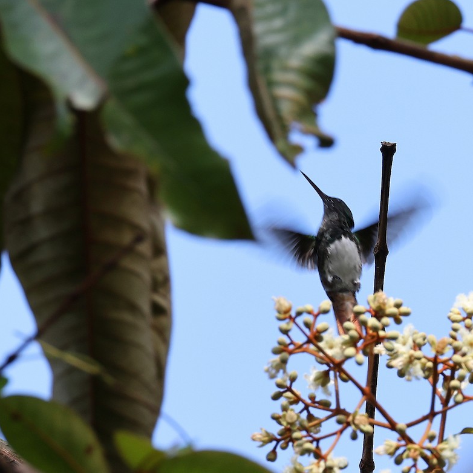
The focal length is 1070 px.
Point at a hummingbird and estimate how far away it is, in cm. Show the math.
Pixel: (339, 251)
Edge pixels: (339, 331), (343, 201)
Size in pixels = √((343 - 339)² + (331 - 201)²) = 130 px
Physical size ≈ 7.3 cm
Depth = focal length × physical size / size in pixels = 1070 × 7.3 / 130 = 60.1 cm
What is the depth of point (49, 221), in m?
0.299
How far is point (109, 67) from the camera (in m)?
0.285
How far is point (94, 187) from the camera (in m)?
0.299
